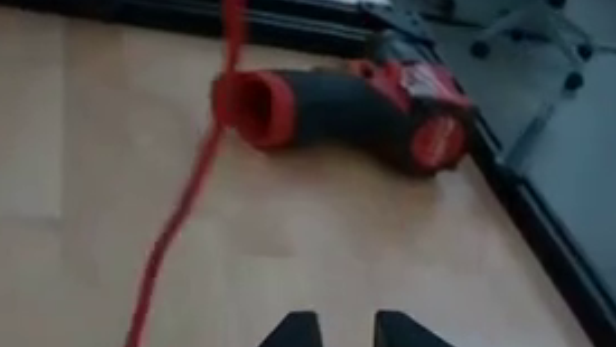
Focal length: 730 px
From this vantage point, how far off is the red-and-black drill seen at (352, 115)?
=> Approximately 487 mm.
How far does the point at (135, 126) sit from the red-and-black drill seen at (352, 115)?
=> That's roughly 142 mm.
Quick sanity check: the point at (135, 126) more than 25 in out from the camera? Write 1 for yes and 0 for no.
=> 0
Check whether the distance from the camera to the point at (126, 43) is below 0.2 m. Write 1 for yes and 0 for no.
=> 0
